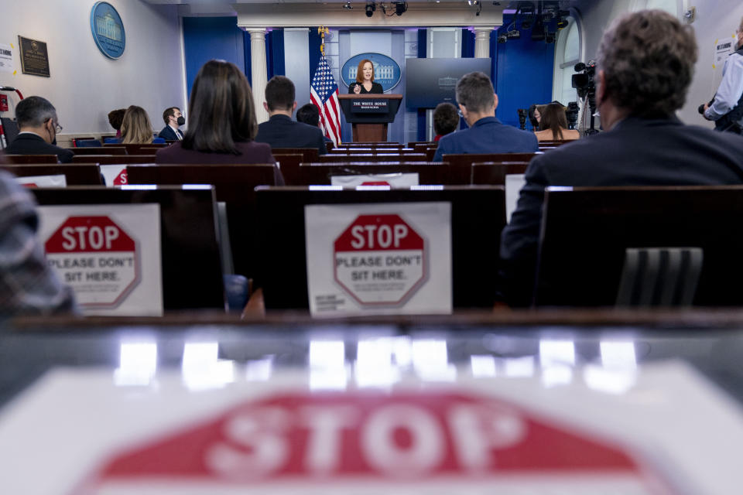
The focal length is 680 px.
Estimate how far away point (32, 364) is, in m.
1.62
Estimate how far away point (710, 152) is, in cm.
230.3
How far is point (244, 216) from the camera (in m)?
2.57
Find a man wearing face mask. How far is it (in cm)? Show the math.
Location: (37, 130)
Edges: (25, 98), (59, 162)
Size in pixels = √((59 - 25)² + (162 - 98)²) = 72 px
True size ≈ 45.8 cm
Distance from the camera = focal length × true size / size in pixels = 680 × 45.8 / 72 = 432.6 cm
